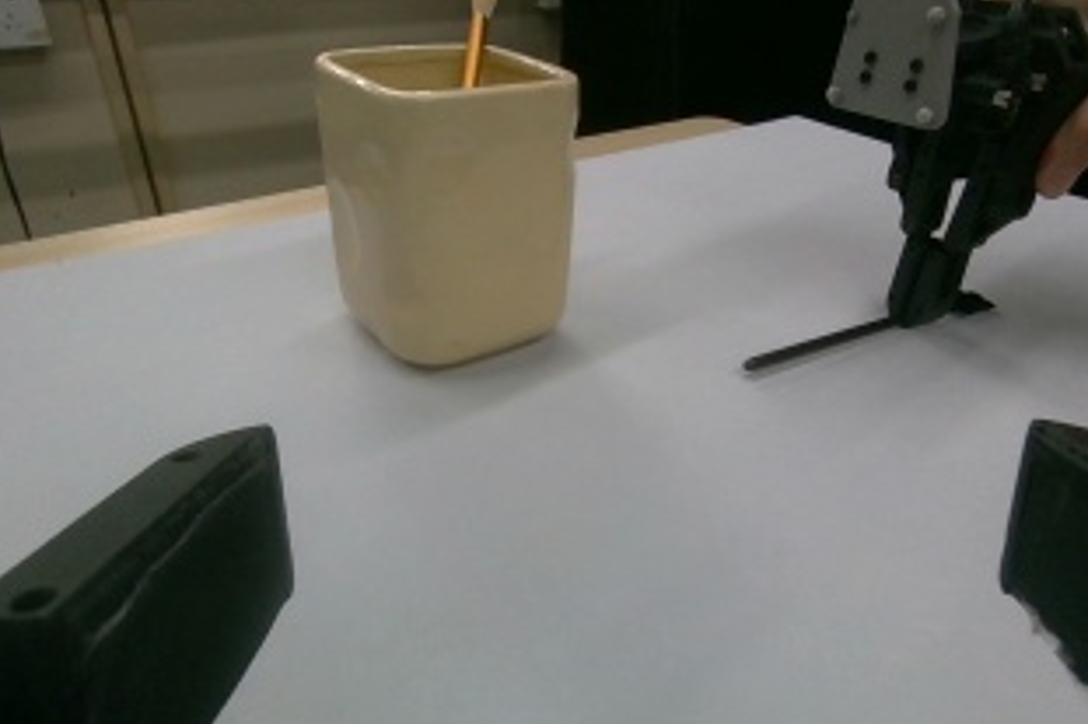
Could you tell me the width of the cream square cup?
I'd say 3.8 in.
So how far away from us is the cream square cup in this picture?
I'd estimate 10.3 in.
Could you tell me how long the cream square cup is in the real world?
Estimated 5.4 in.
